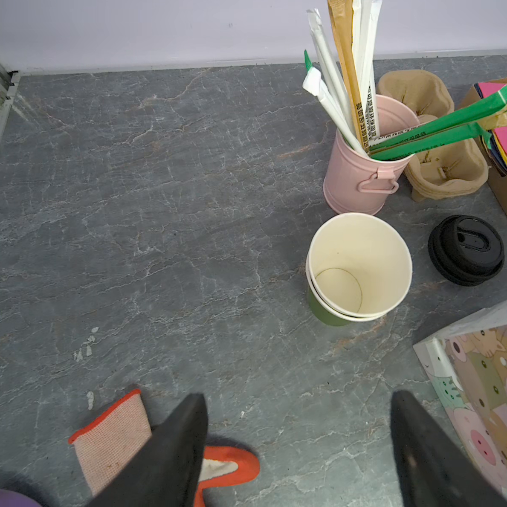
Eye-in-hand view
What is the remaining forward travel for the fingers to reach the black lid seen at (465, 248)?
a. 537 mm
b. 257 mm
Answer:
b
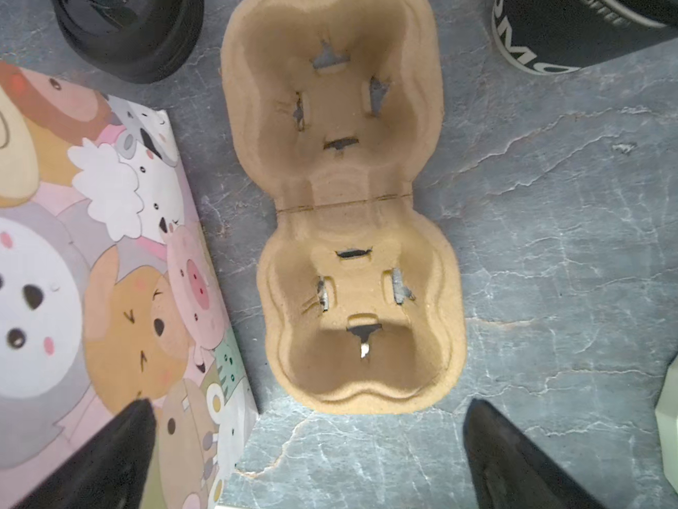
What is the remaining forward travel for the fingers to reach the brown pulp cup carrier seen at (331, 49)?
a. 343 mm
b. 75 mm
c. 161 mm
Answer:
c
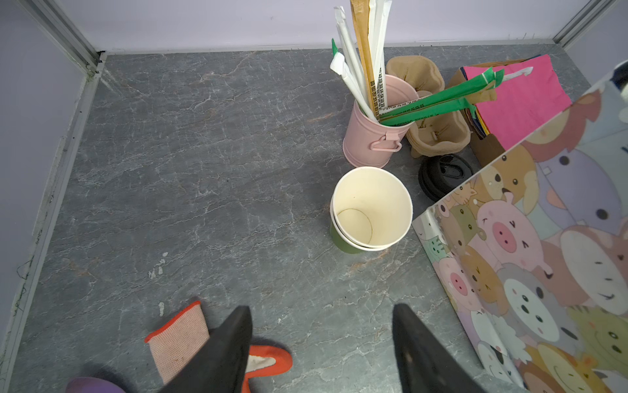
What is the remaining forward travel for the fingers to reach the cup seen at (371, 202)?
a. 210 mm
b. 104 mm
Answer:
a
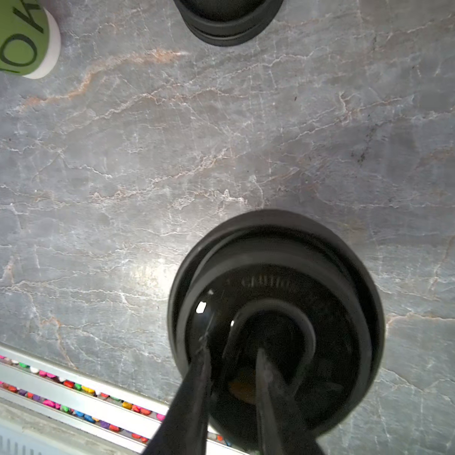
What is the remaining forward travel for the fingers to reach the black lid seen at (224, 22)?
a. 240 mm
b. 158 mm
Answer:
b
